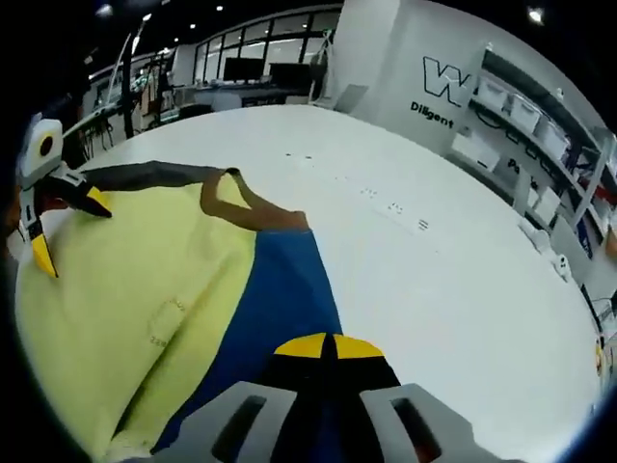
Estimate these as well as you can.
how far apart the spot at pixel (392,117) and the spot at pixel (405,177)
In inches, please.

The distance is about 87 in.

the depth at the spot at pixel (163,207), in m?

Depth: 0.17 m.

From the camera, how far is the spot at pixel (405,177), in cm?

I'd say 35 cm.

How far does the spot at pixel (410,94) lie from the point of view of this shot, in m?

Around 1.68 m.

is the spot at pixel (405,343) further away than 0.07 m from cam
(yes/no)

Yes.

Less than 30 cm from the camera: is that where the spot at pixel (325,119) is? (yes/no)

No.

